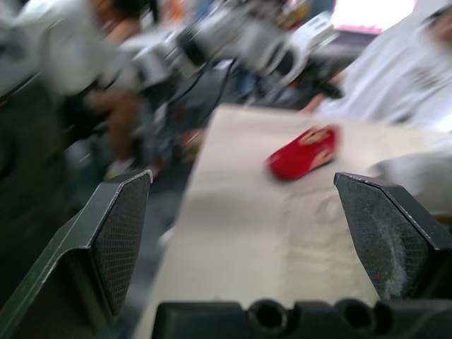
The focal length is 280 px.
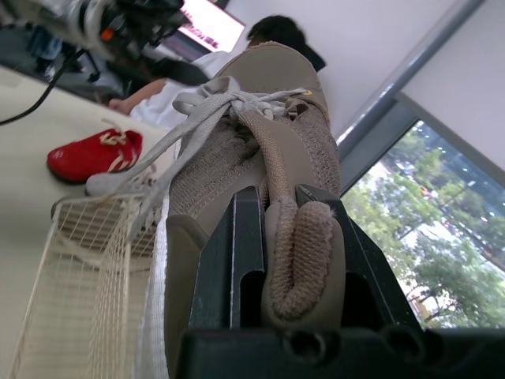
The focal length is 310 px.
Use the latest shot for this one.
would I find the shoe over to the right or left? left
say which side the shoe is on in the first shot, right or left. right
